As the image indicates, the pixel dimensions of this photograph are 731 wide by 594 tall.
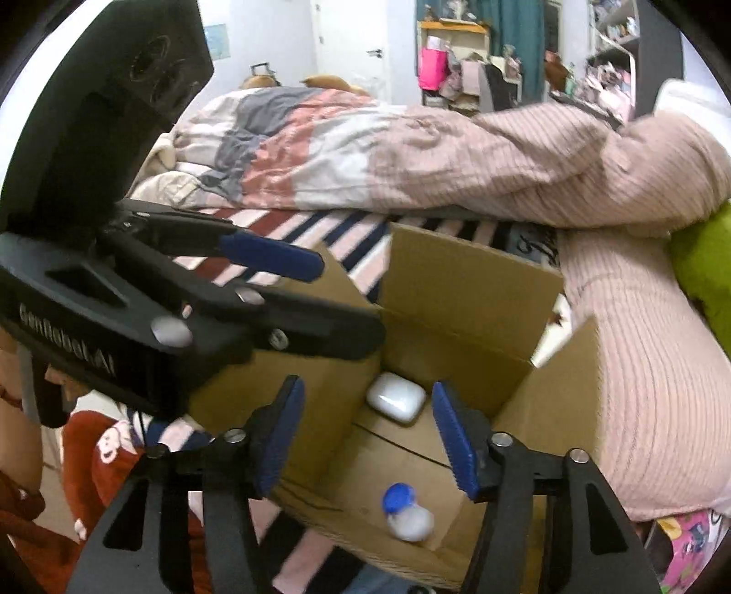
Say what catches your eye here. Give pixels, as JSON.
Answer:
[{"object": "green cushion", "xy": [704, 274]}]

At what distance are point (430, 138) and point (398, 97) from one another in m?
2.668

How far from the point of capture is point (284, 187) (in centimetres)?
52.6

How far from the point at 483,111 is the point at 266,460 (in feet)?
6.542

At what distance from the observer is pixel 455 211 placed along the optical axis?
0.488m

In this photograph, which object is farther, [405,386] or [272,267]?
[405,386]

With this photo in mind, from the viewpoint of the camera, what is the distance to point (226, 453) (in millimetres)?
65

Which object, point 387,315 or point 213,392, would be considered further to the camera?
point 387,315

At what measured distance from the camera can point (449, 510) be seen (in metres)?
0.197

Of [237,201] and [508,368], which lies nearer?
[508,368]

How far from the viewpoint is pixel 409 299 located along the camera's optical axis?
21.0 cm

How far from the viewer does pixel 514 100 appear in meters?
1.508

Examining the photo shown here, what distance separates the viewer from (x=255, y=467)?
0.210ft

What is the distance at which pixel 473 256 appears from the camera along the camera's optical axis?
6.80 inches

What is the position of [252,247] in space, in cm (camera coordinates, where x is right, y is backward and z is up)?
(-6.2, -14.6, 3.6)

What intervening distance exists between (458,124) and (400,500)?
21.49 inches

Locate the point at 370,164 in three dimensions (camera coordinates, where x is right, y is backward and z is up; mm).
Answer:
(11, -460, 267)
